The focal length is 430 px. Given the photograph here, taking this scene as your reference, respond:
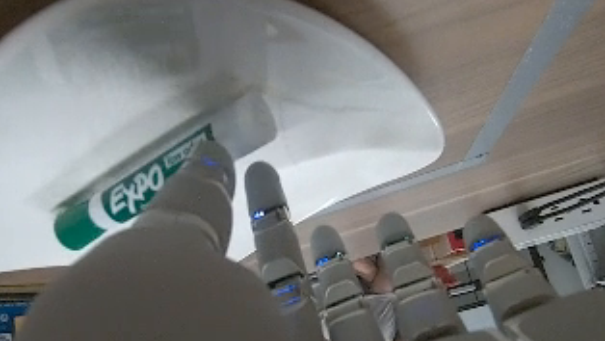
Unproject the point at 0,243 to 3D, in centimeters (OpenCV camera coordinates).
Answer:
(-14.3, 3.1, 18.7)

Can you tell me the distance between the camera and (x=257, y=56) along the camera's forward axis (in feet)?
0.448

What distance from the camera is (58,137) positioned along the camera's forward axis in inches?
5.52

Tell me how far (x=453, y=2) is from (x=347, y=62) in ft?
0.167

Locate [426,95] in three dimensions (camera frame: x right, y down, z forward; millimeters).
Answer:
(61, -32, 231)

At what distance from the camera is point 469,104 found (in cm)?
25.7

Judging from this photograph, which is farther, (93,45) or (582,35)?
(582,35)

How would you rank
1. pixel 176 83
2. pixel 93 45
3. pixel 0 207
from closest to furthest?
pixel 93 45
pixel 176 83
pixel 0 207

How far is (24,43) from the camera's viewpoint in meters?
0.100

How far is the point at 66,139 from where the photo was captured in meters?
0.141

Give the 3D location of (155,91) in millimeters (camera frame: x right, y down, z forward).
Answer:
(-47, -22, 136)

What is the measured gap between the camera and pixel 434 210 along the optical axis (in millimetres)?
470

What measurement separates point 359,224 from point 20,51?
1.173 feet

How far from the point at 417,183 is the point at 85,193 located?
0.264 m

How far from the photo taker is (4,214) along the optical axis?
16.9cm

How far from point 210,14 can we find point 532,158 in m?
0.351

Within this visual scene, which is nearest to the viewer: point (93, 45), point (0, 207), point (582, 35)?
point (93, 45)

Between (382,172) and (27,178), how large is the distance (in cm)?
17.0

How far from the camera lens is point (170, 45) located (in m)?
0.120

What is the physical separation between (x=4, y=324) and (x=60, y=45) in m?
0.280

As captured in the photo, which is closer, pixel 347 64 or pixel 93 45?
pixel 93 45

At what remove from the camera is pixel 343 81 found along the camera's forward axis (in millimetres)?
160
